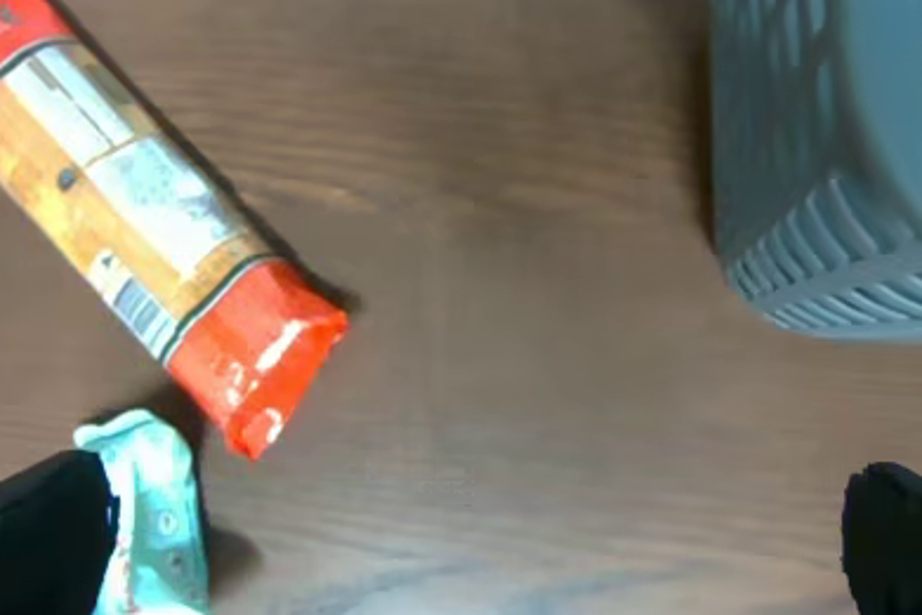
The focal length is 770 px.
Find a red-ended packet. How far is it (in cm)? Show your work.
Location: (220, 307)
Edge pixels: (68, 258), (184, 154)
Span in the image = sqrt((184 - 68)^2 + (258 - 154)^2) = 156 px
Real span: about 8.0 cm
Depth = focal length * real span / span in the image = 770 * 8.0 / 156 = 39.5 cm
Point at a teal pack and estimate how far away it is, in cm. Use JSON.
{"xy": [152, 613], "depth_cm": 32.5}
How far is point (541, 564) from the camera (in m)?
0.38
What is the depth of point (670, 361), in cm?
40.9
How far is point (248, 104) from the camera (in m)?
0.45
